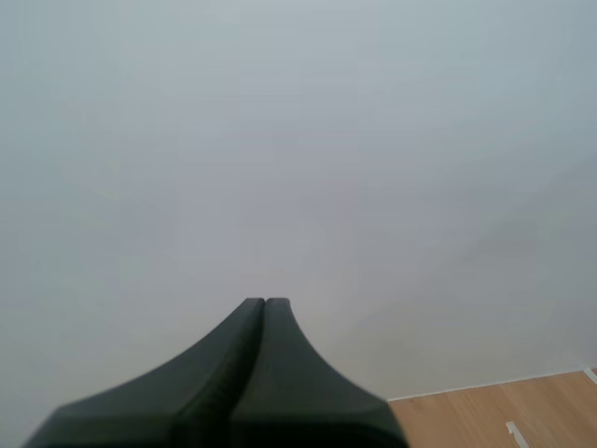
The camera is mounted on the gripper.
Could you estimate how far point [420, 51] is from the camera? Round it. About 31 centimetres
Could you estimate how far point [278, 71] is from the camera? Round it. About 30 centimetres
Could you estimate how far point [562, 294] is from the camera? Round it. About 47 centimetres
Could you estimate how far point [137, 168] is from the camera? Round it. About 32 centimetres
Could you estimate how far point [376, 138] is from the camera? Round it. About 34 centimetres
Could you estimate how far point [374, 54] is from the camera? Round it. About 30 centimetres
